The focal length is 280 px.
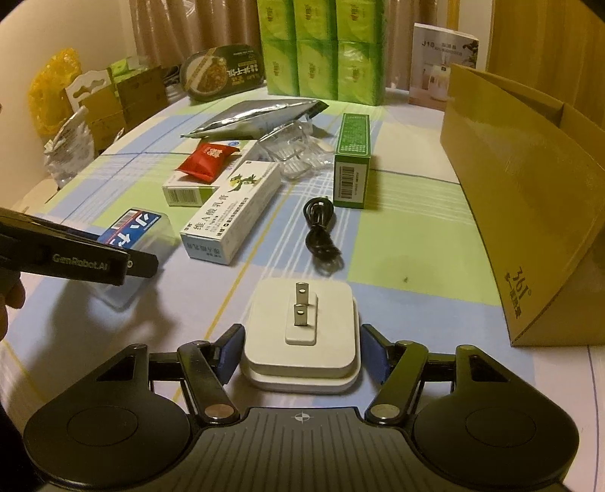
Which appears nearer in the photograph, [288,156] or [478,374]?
[478,374]

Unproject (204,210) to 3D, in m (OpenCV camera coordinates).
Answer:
(-0.079, -0.042, 0.220)

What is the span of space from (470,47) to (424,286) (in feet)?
1.680

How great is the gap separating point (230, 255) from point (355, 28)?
0.466 meters

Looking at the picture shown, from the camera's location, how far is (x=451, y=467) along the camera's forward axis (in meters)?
0.037

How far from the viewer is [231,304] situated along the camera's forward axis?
0.189 m

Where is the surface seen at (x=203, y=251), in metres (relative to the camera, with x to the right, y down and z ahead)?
(-0.074, -0.008, 0.207)

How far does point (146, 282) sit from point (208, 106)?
0.481 meters

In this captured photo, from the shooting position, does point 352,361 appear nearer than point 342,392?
Yes

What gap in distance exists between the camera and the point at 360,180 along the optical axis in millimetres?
235

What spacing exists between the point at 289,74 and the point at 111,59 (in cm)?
168.4

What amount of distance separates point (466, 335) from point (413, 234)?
0.102 meters

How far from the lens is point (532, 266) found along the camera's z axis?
0.446 feet

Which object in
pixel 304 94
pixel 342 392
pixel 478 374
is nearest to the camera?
pixel 478 374

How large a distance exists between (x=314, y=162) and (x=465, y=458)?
31.8 cm

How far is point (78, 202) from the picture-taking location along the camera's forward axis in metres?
0.307

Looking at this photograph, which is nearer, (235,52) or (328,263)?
(328,263)

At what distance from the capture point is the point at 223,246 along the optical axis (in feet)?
0.656

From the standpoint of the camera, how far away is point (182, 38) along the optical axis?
1.218m

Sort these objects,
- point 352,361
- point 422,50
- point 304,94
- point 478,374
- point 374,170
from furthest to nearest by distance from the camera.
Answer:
point 304,94 > point 422,50 > point 374,170 > point 352,361 > point 478,374

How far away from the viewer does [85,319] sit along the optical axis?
7.04 inches

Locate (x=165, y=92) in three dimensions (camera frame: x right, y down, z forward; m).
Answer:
(-0.699, -0.876, 1.155)

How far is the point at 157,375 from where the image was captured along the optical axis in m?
0.084
